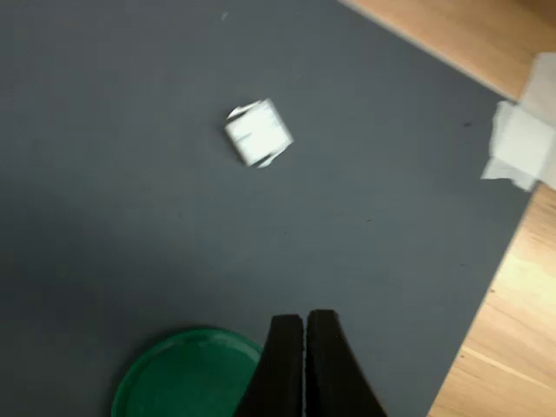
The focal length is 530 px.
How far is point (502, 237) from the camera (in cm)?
29.9
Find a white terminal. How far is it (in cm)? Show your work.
Location: (257, 132)
Endpoints: (242, 107), (273, 159)
Size in the image = sqrt((273 - 242)^2 + (159 - 107)^2) = 61 px
Physical size: about 3.0 cm
Depth = focal length * physical size / size in the image = 530 * 3.0 / 61 = 26.1 cm
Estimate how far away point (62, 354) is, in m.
0.25
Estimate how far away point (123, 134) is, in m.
0.25
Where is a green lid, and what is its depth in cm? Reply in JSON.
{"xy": [187, 373], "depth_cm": 26.1}
